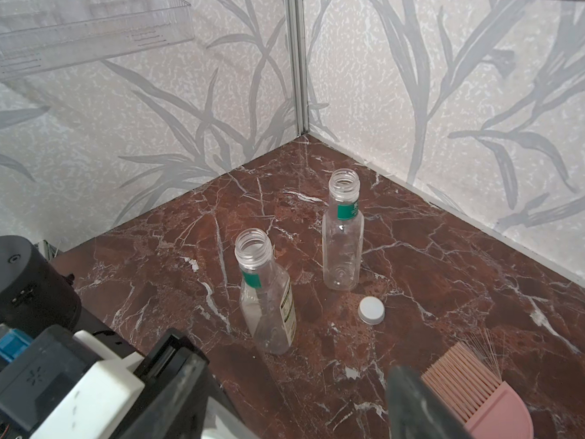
Reading the image from right to left, which do you come to first, the pink brush at <482, 399> or the white cap at <372, 308>?
the pink brush
Does the pink brush at <482, 399> sit sideways between the white cap at <372, 308> and the image's left edge?
no
